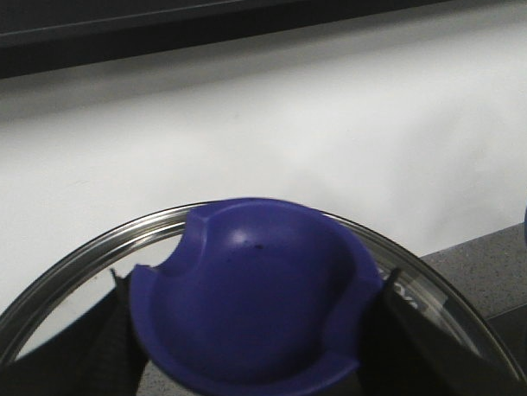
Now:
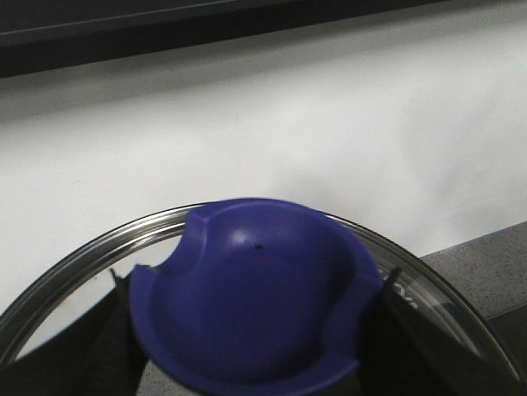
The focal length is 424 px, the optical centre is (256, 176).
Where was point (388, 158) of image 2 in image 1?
[388, 158]
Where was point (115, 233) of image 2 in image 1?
[115, 233]
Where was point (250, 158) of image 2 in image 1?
[250, 158]
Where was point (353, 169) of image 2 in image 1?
[354, 170]
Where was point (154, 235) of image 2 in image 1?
[154, 234]
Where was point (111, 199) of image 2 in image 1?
[112, 199]
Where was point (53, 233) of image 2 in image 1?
[53, 233]
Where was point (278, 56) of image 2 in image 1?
[279, 56]
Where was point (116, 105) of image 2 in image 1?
[116, 106]
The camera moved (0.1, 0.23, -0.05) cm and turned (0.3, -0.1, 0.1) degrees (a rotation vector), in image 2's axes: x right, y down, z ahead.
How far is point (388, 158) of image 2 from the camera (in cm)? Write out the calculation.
Same point in image 1: (388, 158)
Lens distortion: small
With the camera's turn undone = (388, 158) rotated by (-0.3, 0.1, -0.1) degrees = (389, 160)
Disparity in y = 160 - 158 = 2 px, too small to triangulate
Depth by eye ≈ 42.4 cm
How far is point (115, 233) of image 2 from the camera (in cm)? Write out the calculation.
Same point in image 1: (115, 233)
Lens distortion: small
With the camera's turn undone = (115, 233) rotated by (-0.3, 0.1, -0.1) degrees = (116, 235)
Disparity in y = 235 - 233 = 2 px, too small to triangulate
Depth by eye ≈ 18.1 cm
